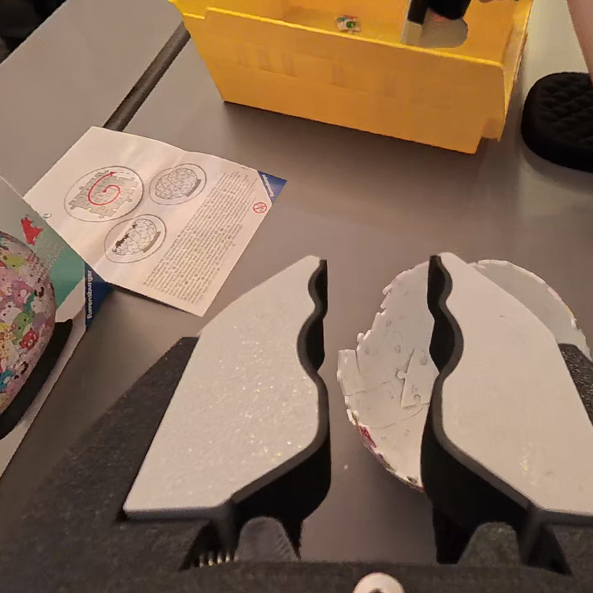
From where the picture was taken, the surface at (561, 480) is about 6.1 centimetres away.
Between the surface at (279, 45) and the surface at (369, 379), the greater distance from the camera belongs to the surface at (279, 45).
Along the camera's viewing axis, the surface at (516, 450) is 6.6 centimetres out.
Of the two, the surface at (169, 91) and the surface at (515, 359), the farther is the surface at (169, 91).
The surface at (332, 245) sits 37.4 centimetres from the camera.
